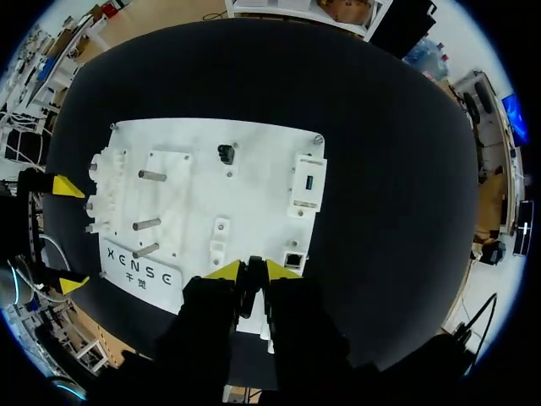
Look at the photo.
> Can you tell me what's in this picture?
A fisheye view looks down on a dark table holding a white board with pegs and sockets, with yellow-tipped black grippers reaching in and a cluttered room around it.
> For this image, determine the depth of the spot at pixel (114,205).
Roughly 18.3 cm.
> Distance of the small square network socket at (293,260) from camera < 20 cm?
Yes.
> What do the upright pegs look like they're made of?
They appear to be made of metal.
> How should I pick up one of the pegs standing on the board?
Grip its sides and lift gently.
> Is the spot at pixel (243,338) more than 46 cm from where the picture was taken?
No.
